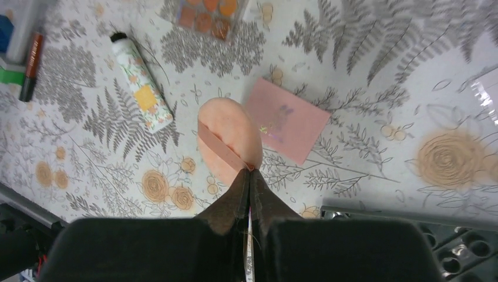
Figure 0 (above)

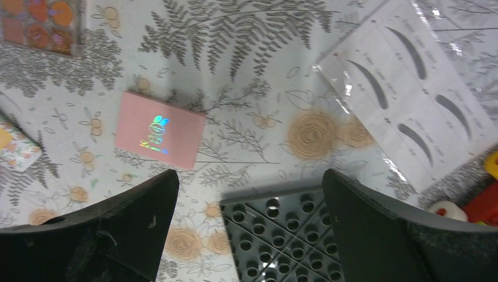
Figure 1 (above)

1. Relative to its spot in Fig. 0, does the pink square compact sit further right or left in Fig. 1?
Left
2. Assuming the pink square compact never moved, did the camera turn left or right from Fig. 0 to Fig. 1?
Right
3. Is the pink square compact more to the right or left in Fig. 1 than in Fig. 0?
Left
